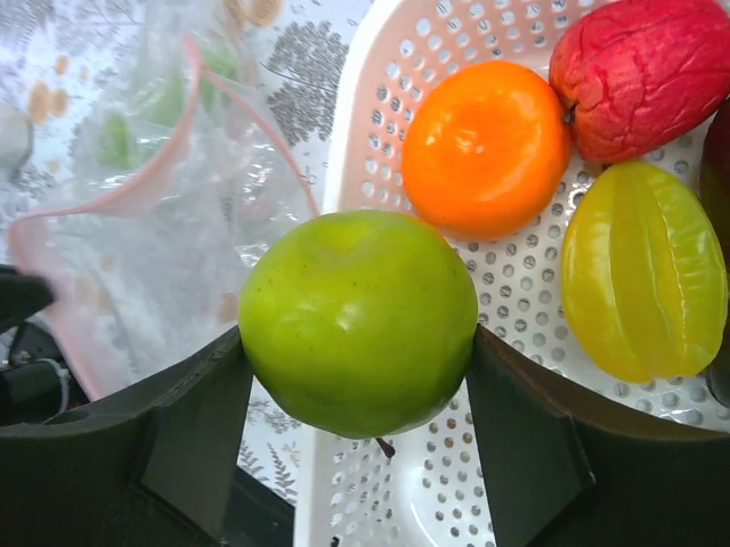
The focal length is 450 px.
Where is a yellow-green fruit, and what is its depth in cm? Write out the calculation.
Location: (643, 268)
Endpoints: (626, 162), (656, 378)
Span in the image = √((656 - 626)² + (378 - 162)²) = 218 px
Real span ≈ 9.5 cm
Distance = focal length × real span / span in the image = 450 × 9.5 / 218 = 19.6 cm
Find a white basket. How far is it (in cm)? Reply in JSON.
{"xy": [376, 68], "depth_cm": 20.7}
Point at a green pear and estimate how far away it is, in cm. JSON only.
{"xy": [358, 319], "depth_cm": 10.9}
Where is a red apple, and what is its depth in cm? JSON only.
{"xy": [643, 74], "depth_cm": 16.7}
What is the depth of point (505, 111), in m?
0.200
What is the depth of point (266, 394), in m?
0.343
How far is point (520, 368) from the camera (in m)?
0.103
